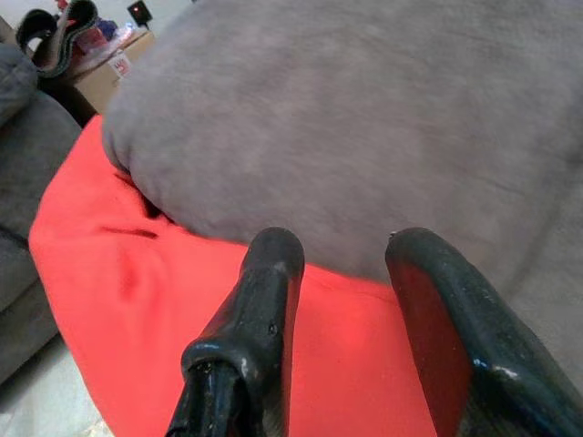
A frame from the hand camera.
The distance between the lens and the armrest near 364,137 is 15 cm.
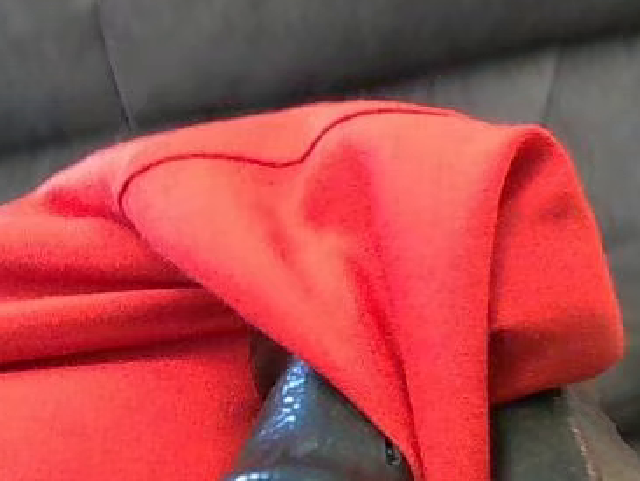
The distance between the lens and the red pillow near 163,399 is 10 cm.
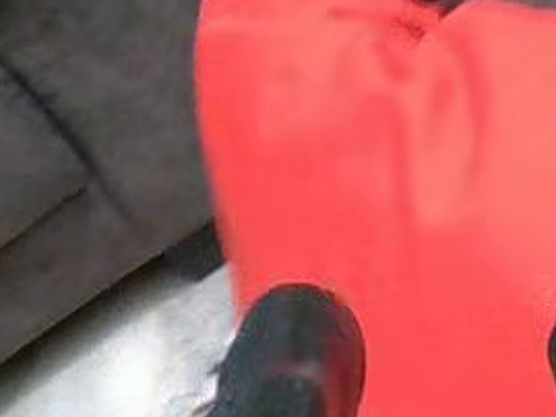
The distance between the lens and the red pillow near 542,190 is 22 cm.
